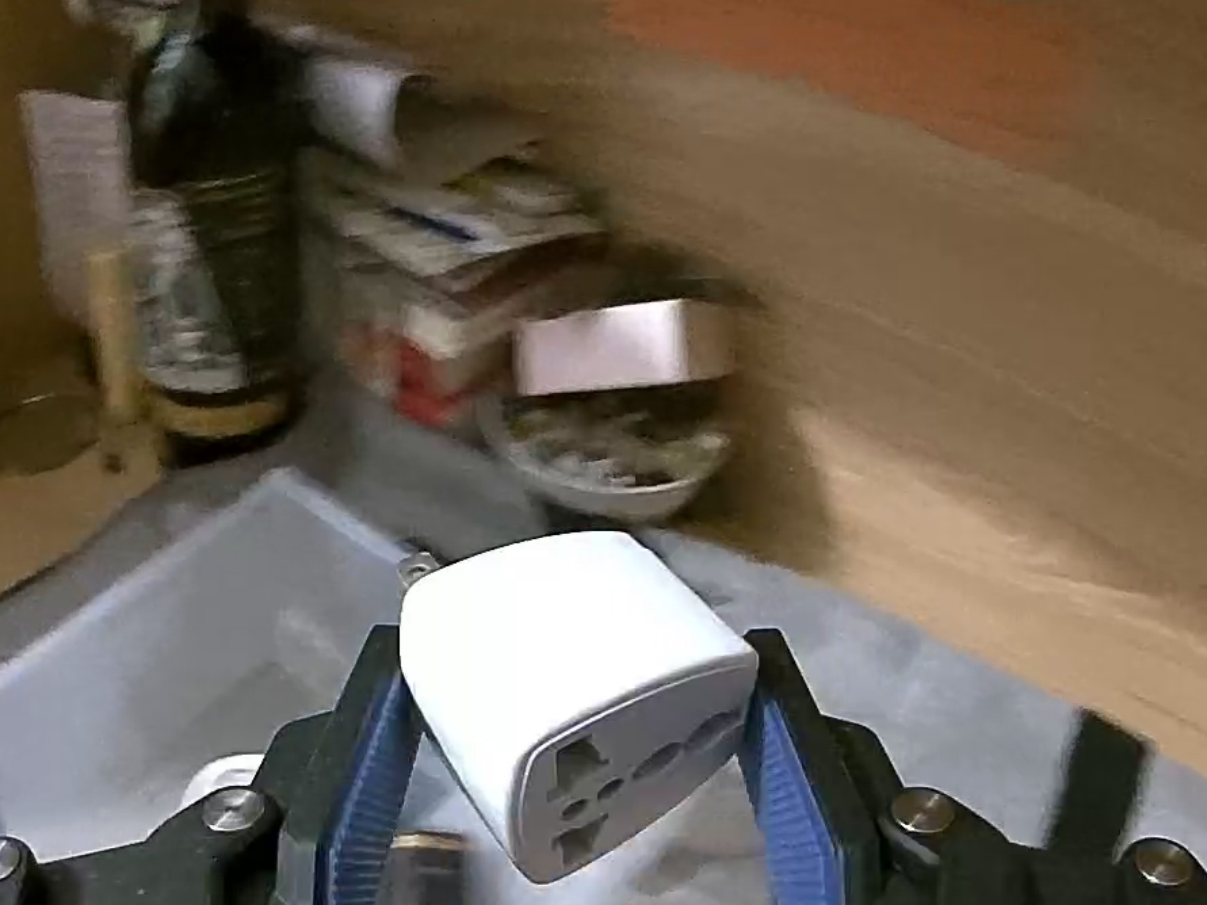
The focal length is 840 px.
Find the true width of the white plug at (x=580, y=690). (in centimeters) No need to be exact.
Around 4 cm.
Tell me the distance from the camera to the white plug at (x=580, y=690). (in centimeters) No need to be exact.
Around 9 cm.
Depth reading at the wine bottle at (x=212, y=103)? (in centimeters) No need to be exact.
Around 26 cm.
